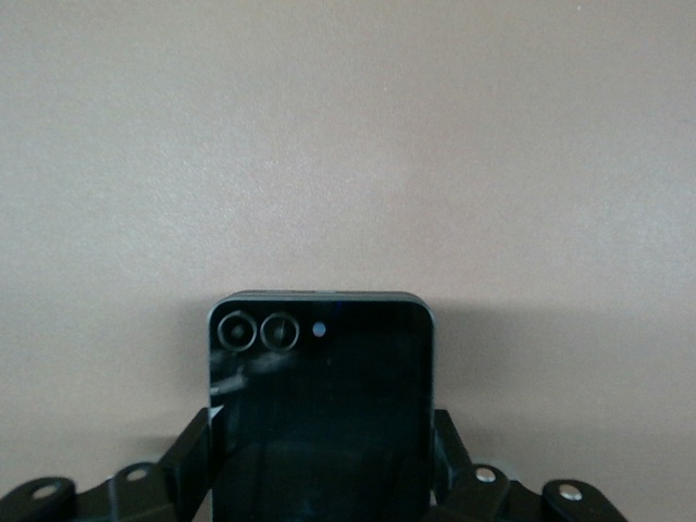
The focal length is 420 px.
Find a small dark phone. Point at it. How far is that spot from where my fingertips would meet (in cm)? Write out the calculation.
Where the fingertips would meet: at (324, 425), depth ≈ 16.4 cm
Small dark phone: at (322, 374), depth ≈ 12.9 cm
Forward = object depth - fingertip depth = 12.9 - 16.4 = -3.5 cm
Right of the fingertips ≈ 0.1 cm
Down from the fingertips ≈ -2.9 cm
Total distance = sqrt(forward^2 + right^2 + down^2) = sqrt((-3.5)^2 + 0.1^2 + (-2.9)^2) = 4.5 cm
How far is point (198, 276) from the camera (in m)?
0.150
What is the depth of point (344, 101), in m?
0.155
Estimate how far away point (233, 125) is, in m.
0.151
